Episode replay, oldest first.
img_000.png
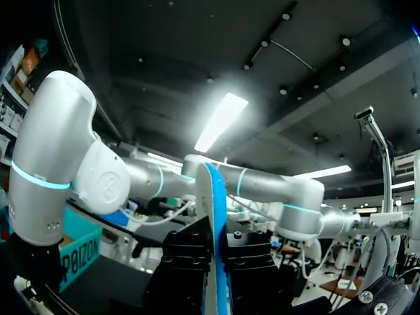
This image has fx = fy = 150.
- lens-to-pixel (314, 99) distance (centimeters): 138
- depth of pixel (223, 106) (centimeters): 186
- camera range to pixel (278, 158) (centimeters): 343
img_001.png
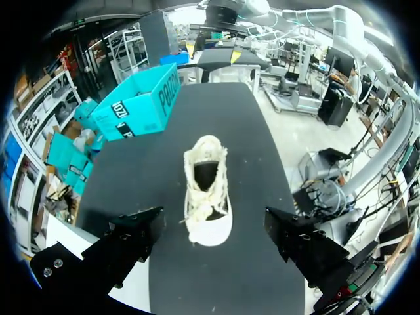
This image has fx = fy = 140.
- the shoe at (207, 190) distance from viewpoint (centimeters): 26
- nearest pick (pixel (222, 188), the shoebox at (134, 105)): pixel (222, 188)
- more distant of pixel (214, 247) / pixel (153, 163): pixel (153, 163)
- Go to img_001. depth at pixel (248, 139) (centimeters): 43
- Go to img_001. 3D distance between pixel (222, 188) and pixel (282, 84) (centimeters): 236
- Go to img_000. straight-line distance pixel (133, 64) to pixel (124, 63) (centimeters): 20
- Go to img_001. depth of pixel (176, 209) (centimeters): 30
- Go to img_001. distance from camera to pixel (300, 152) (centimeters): 131
